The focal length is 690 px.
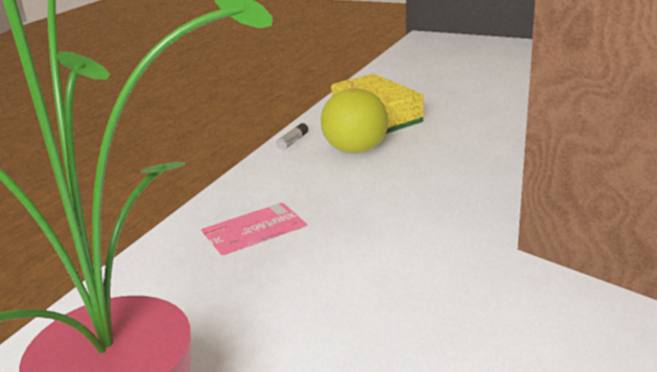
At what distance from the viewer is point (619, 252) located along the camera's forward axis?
0.512 m

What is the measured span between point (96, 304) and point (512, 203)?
412 millimetres

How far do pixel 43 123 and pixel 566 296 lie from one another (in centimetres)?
38.8

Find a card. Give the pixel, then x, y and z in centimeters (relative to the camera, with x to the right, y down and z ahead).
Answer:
(253, 228), at (-6.9, 3.9, 63.6)

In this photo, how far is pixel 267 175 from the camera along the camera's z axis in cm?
73.3

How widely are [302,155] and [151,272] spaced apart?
24.6 centimetres

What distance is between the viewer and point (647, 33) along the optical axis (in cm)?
43.7

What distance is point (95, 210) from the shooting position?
0.343 m

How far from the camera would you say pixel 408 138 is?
794 mm

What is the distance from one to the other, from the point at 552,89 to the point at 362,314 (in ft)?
0.712

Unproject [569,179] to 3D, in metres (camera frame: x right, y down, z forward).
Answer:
(0.183, -0.005, 0.517)

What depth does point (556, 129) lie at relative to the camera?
50.9 centimetres

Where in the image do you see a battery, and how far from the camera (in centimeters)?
(292, 136), 79.2 centimeters

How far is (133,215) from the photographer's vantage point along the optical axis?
2.611 metres

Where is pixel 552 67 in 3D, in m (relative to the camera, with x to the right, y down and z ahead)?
(0.162, -0.086, 0.492)

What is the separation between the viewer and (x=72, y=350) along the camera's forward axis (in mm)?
378
